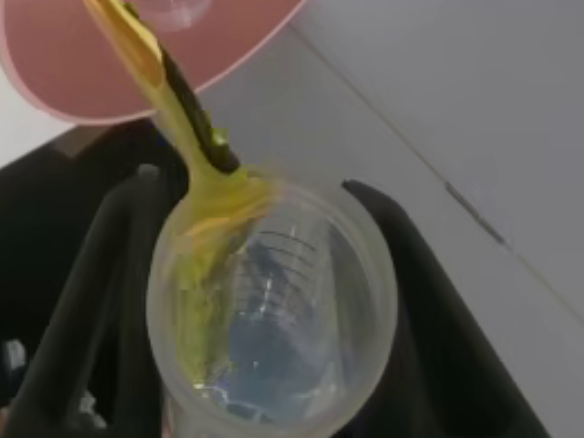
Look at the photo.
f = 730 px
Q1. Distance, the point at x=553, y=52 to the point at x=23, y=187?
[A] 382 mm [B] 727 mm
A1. B

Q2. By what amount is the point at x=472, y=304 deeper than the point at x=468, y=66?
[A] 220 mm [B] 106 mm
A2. B

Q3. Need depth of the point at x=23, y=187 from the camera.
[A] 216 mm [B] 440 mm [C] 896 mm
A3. C

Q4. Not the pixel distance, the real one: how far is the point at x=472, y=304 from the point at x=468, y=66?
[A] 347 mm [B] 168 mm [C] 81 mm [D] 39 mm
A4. B

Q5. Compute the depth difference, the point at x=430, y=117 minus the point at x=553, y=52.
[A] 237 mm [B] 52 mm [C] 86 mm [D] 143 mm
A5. C

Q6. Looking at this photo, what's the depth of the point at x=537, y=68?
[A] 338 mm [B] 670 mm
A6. A

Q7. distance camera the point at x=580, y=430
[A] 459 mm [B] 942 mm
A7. A

